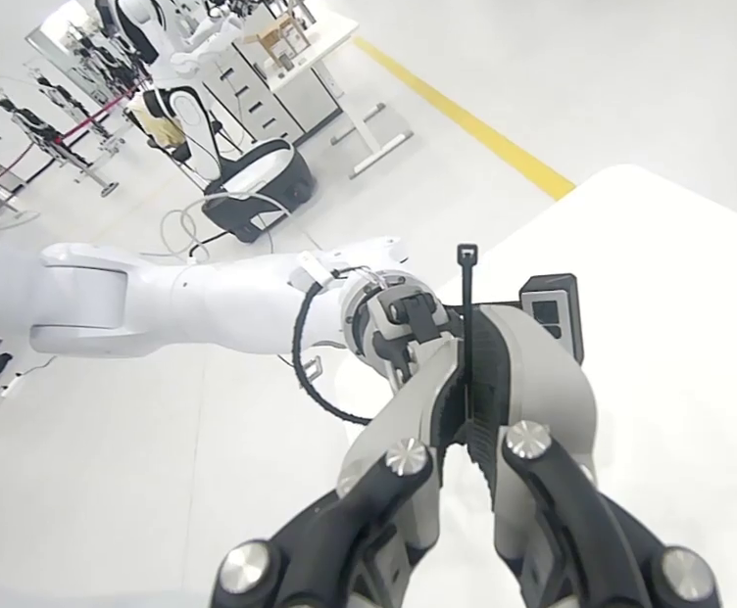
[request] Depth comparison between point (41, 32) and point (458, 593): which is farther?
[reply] Point (41, 32).
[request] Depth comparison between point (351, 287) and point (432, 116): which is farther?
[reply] Point (432, 116).
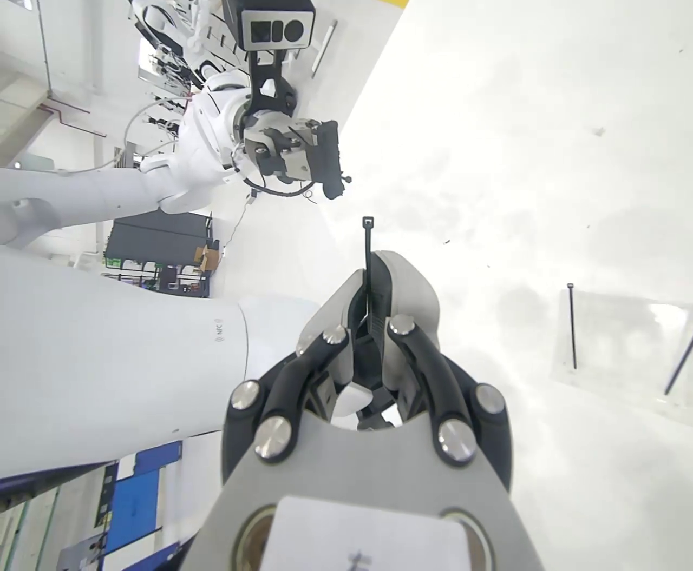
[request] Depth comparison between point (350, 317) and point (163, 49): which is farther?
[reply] Point (163, 49).
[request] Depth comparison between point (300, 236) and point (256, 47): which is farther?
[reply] Point (300, 236).
